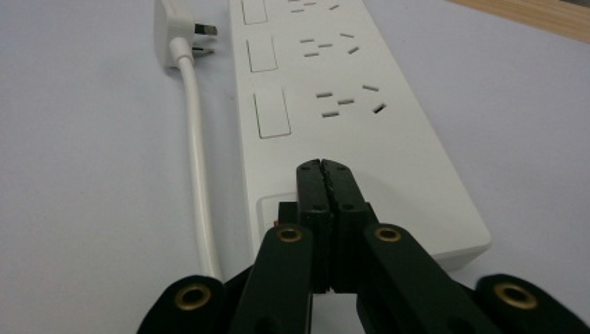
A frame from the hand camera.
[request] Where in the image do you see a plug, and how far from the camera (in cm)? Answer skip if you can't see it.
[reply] x=177, y=32, 17.4 cm
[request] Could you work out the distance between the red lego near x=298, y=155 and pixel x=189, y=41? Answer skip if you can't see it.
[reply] skip
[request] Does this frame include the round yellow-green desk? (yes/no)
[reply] No
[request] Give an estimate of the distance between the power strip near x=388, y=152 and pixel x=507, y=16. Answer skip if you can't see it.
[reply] 22.7 cm
